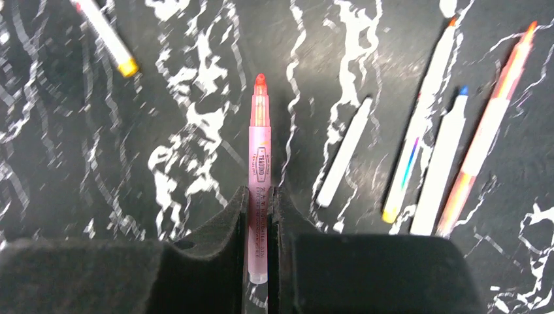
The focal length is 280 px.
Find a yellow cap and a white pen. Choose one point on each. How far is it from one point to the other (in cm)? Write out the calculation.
Yellow cap: pixel (127, 68), depth: about 19.8 cm
White pen: pixel (349, 144), depth: about 19.5 cm
Offset across the image: about 16.4 cm
Depth offset = 19.8 - 19.5 = 0.3 cm
Distance = sqrt(offset across the image^2 + depth offset^2) = sqrt(16.4^2 + 0.3^2) = 16.4 cm
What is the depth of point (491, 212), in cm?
19.7
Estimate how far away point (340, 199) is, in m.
0.209
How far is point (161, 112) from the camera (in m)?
0.212
